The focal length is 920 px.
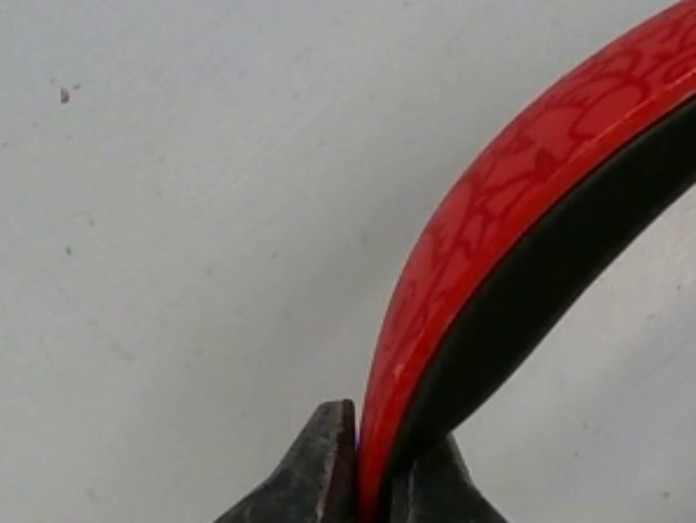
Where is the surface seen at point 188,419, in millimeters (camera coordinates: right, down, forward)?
(-67, 67, 390)

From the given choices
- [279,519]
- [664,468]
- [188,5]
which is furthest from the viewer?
[188,5]

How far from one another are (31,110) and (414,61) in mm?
182

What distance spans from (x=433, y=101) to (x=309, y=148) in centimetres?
5.4

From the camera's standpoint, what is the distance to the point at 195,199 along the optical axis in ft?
1.30

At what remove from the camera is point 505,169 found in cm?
10.7

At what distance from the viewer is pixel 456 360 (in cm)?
10.8

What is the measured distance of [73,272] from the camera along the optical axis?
0.42 metres

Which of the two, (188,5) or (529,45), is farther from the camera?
(188,5)

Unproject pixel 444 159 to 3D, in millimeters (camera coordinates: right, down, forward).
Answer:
(38, -39, 357)

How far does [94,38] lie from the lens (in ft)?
1.38

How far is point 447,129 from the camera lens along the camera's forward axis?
0.36m

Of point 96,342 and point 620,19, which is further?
point 96,342

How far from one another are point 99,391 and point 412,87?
0.19 metres

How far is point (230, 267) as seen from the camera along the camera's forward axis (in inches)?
15.27

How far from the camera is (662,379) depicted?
32.0 centimetres

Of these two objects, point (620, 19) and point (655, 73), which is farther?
point (620, 19)

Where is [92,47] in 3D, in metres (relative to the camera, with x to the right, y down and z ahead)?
(-0.112, -0.094, 0.421)

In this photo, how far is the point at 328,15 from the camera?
38.0cm

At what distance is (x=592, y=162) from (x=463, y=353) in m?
0.03

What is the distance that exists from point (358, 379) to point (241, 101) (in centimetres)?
12.6

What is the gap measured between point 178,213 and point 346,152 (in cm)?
8.0

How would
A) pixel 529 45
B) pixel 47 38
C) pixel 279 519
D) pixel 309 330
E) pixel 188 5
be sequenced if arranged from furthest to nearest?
pixel 47 38, pixel 188 5, pixel 309 330, pixel 529 45, pixel 279 519
